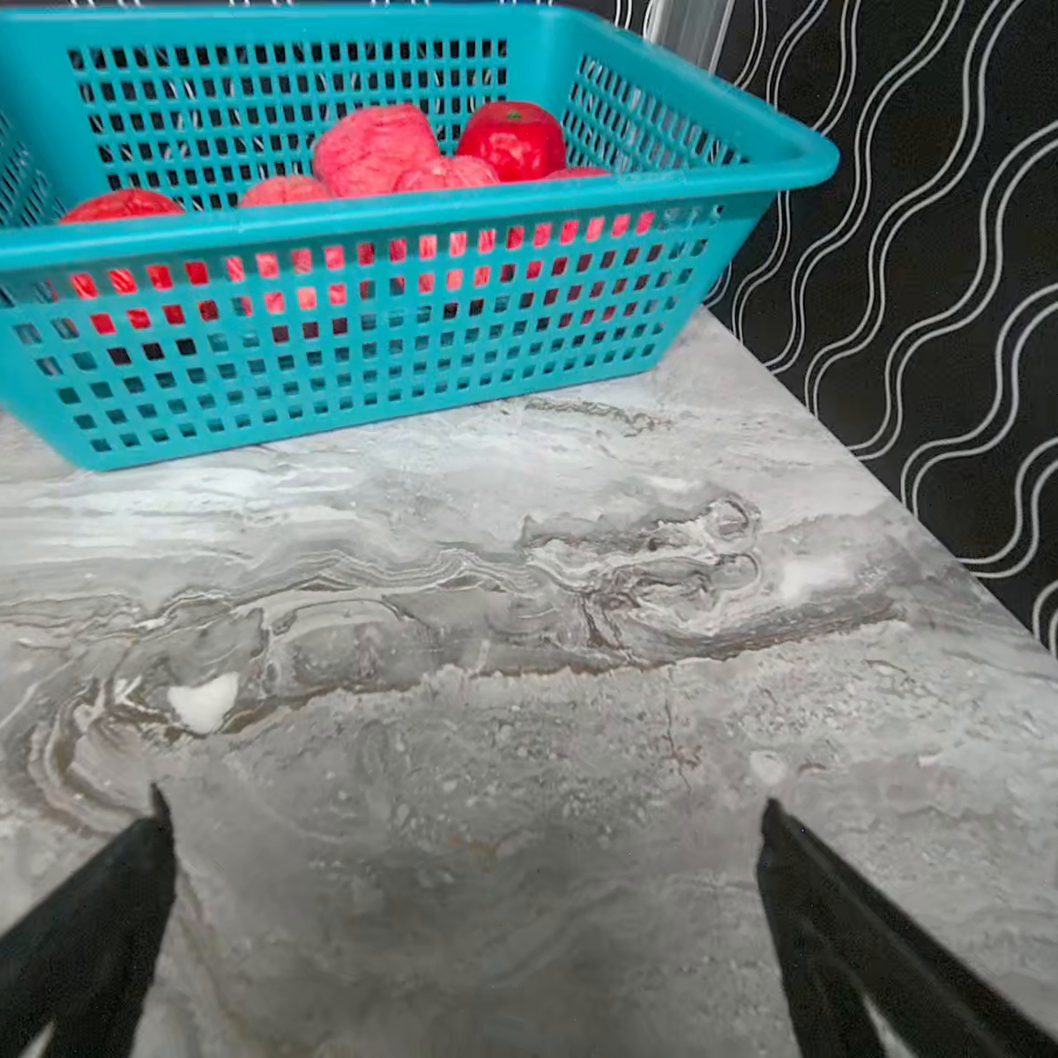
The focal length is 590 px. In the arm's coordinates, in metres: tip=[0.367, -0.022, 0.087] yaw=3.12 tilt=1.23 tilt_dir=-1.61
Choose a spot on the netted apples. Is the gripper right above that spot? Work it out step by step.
Netted apples: at (373, 147)
Where the gripper would land: (456, 955)
Offset right in the picture ≈ -0.058 m
Offset up in the picture ≈ 0.327 m
Picture right, in the arm's axes = (cos(yaw), sin(yaw)) = (cos(3.12), sin(3.12)) = (-1.000, 0.022)
Picture up, in the arm's axes = (-sin(yaw), cos(yaw)) = (-0.022, -1.000)
Move = offset right × picture right + offset up × picture up = -0.058 × (-1.000, 0.022) + 0.327 × (-0.022, -1.000) = (0.051, -0.328) m
New position = tip + move = (0.367, -0.022) + (0.051, -0.328) = (0.418, -0.350) m
Length of the move = √(0.051² + (-0.328)²) = 0.332 m
Lined up (within 0.02 m)? 0.332 ≥ 0.02, so no
